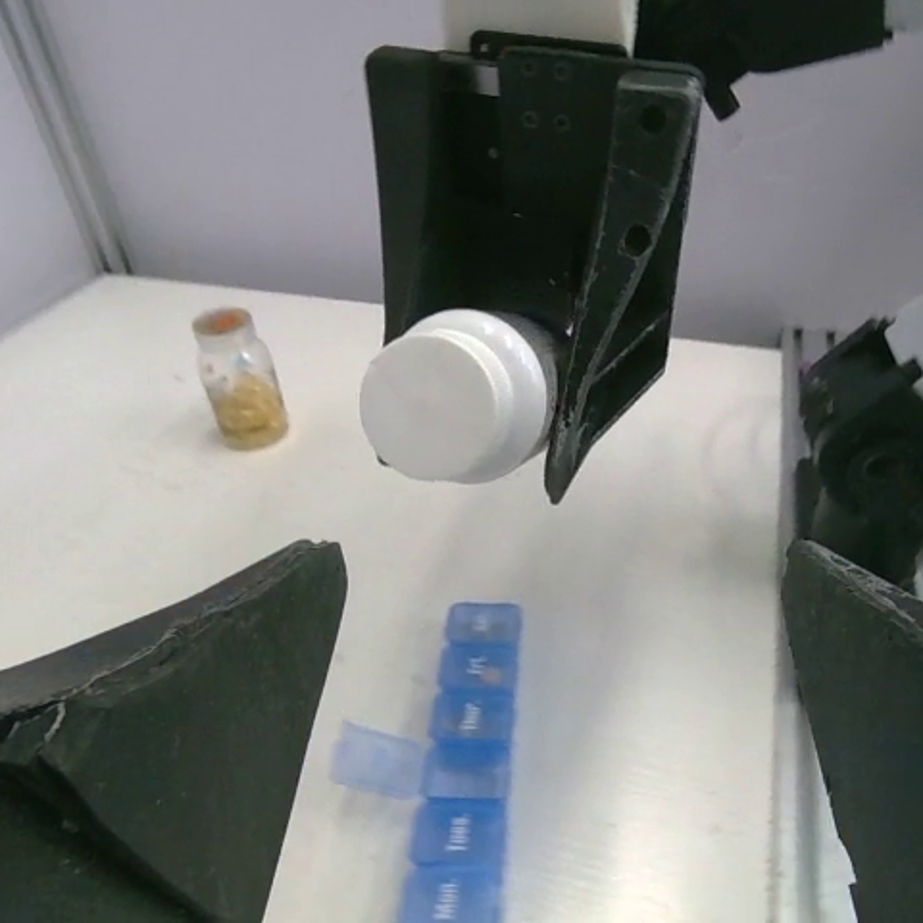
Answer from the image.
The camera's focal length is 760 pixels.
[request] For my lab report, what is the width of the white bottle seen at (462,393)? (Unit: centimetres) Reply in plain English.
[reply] The breadth of the white bottle seen at (462,393) is about 5.3 cm.
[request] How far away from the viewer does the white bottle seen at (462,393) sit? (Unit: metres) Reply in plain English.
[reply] The white bottle seen at (462,393) sits 0.192 m from the camera.
